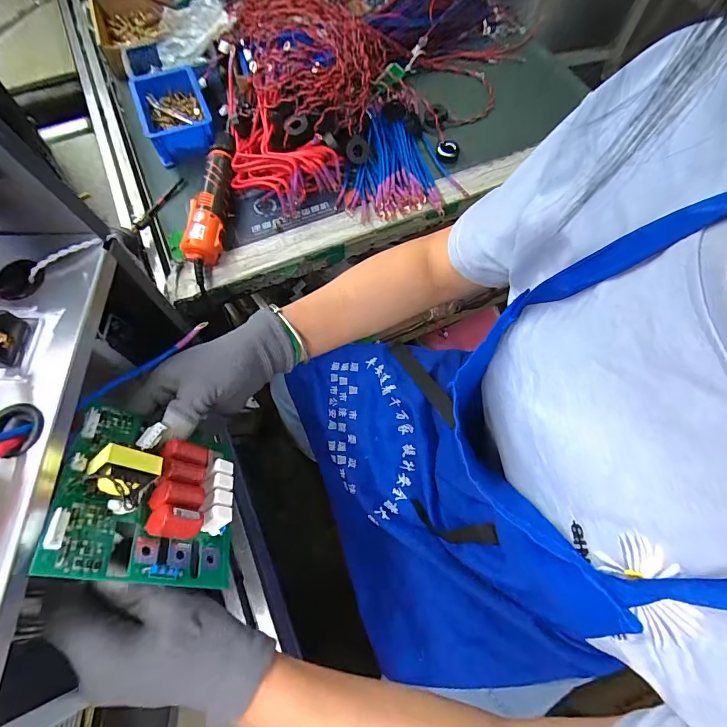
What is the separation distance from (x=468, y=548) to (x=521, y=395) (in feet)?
0.963

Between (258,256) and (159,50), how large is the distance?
1.477 feet

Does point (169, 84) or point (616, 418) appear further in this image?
point (169, 84)

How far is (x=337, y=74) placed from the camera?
0.568 meters

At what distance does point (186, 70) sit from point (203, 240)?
0.343 metres

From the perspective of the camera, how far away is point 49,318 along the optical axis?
25.3cm

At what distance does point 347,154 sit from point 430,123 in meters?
0.173

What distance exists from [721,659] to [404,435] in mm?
431

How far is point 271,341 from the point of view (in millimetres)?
347

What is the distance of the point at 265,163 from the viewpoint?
553 millimetres

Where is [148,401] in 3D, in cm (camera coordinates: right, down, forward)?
(-16.6, 2.9, 30.8)

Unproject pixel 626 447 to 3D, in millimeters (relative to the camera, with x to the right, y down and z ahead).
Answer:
(129, 41, 196)

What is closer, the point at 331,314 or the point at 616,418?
the point at 616,418

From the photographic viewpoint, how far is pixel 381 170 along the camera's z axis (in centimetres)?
60.8

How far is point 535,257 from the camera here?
0.885ft

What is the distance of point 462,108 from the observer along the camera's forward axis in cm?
66.8

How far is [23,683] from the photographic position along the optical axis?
0.969 ft

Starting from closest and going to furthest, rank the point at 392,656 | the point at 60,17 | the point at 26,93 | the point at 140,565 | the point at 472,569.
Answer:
the point at 140,565 < the point at 472,569 < the point at 392,656 < the point at 26,93 < the point at 60,17

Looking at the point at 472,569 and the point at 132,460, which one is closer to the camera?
the point at 132,460

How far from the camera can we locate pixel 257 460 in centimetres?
102.1

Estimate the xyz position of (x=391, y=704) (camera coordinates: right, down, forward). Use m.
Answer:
(0.018, 0.226, 0.265)

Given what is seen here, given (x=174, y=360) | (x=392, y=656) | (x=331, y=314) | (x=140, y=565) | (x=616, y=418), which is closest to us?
(x=616, y=418)
